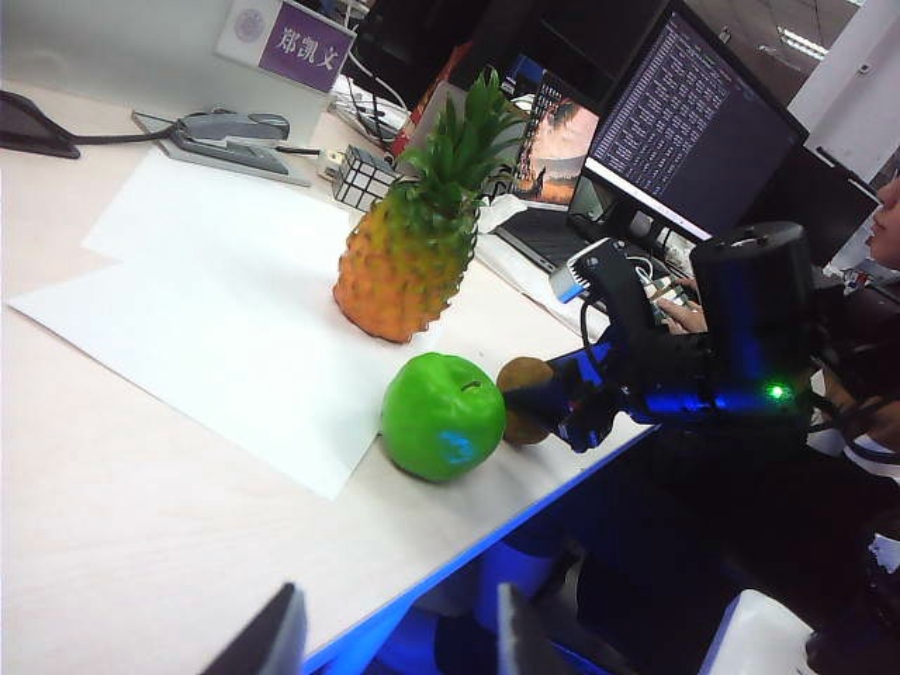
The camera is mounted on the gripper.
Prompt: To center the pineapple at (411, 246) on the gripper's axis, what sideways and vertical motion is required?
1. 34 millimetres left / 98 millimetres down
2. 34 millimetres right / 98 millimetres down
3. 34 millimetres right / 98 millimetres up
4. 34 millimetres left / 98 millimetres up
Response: 1. 34 millimetres left / 98 millimetres down

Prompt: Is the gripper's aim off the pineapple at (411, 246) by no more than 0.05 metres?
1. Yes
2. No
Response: 2. No

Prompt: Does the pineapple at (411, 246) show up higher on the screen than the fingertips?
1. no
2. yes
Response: 2. yes

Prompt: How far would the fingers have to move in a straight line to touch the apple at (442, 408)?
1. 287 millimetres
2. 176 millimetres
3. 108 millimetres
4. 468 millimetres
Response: 1. 287 millimetres

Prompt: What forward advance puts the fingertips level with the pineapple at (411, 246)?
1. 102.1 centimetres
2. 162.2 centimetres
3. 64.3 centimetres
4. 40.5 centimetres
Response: 4. 40.5 centimetres

